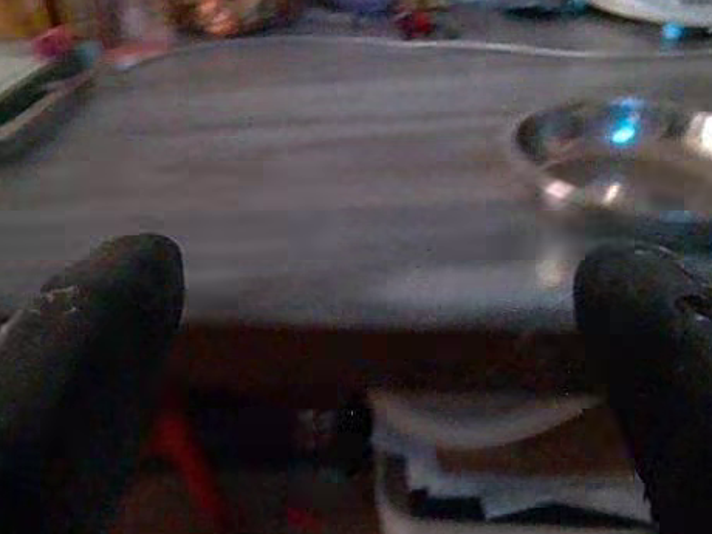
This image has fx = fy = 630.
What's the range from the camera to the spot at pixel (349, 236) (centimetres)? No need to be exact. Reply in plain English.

From the lens, the spot at pixel (349, 236) is about 30 centimetres away.

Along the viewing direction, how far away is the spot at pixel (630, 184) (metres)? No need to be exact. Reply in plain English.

In camera coordinates, the spot at pixel (630, 184) has a depth of 0.32 metres.

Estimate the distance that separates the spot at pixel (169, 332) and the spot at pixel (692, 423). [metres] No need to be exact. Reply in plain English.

Measured in 3D, the distance from the spot at pixel (169, 332) to the spot at pixel (692, 423) is 0.07 metres.

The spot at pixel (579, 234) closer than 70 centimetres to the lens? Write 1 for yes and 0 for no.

1

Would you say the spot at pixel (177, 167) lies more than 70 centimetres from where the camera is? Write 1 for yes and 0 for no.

0

